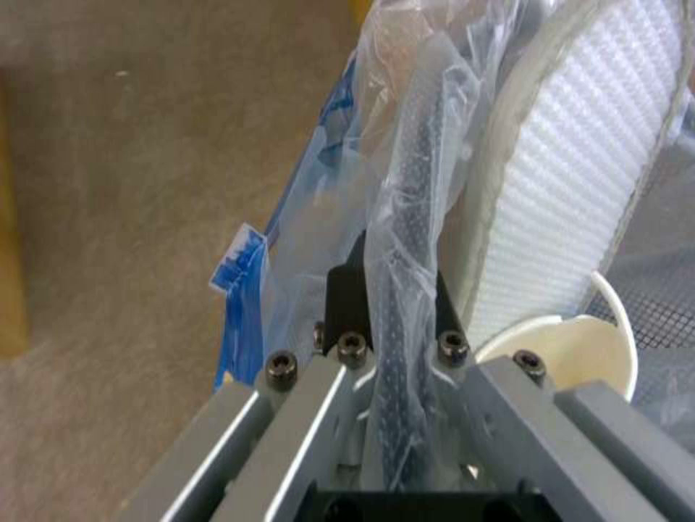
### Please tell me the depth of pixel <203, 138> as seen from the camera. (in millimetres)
595 millimetres

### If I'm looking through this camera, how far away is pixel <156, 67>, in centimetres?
63.0 centimetres

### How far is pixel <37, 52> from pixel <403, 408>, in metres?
0.799 metres

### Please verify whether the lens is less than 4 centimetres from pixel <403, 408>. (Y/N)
N

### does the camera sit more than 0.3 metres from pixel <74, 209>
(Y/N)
Y

